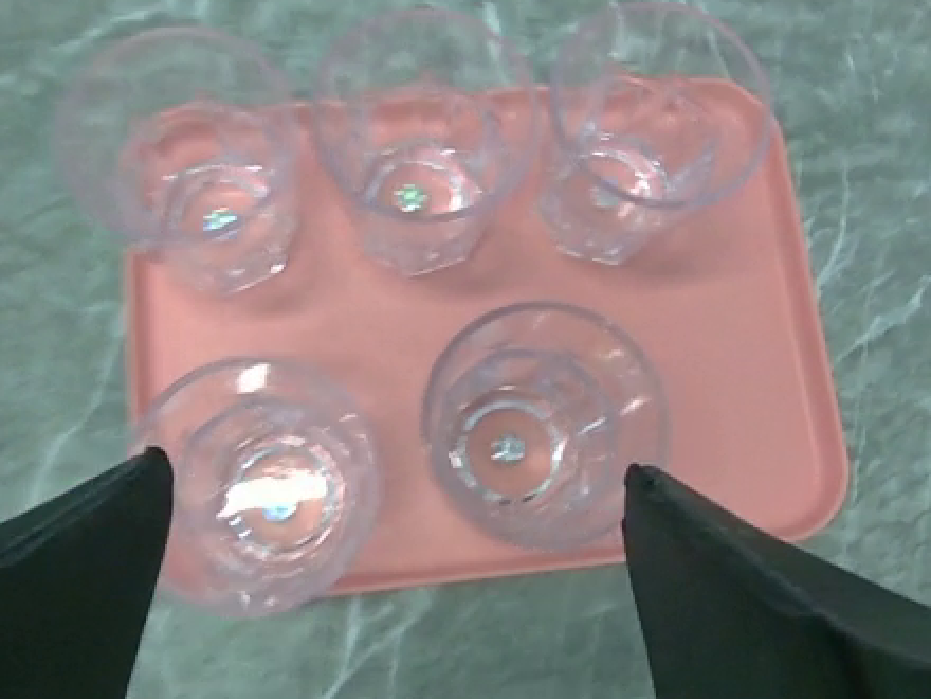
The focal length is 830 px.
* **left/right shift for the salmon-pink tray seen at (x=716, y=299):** 5.4 in to the right.
